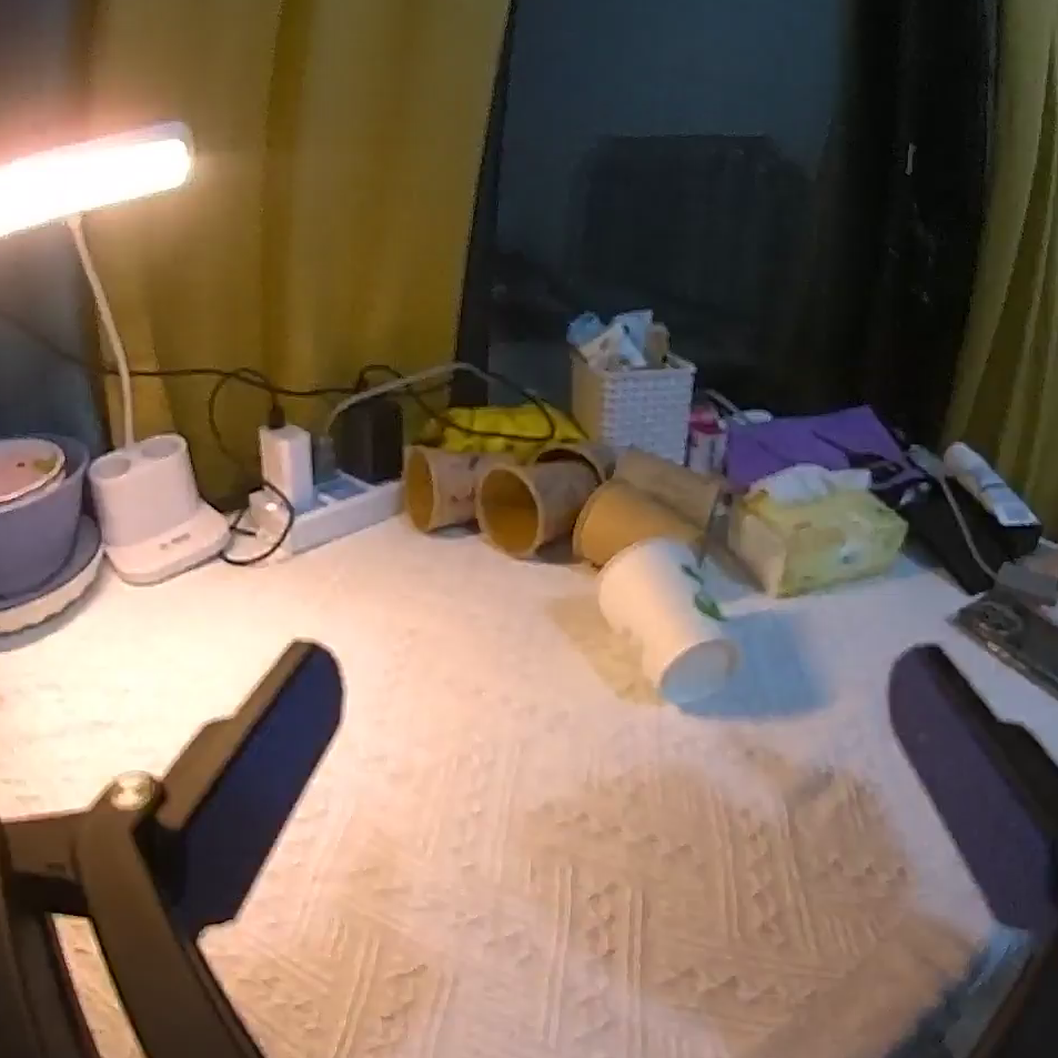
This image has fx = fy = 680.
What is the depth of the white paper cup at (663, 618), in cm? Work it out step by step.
Physical span: about 10.0 cm
Endpoints: (630, 546), (701, 698)
Span in pixels = sqrt((701 - 630)^2 + (698 - 546)^2) = 168 px
Depth = focal length * physical span / span in pixels = 680 * 10.0 / 168 = 40.5 cm
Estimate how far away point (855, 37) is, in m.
1.048
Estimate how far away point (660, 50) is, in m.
0.767
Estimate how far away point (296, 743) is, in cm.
9.4
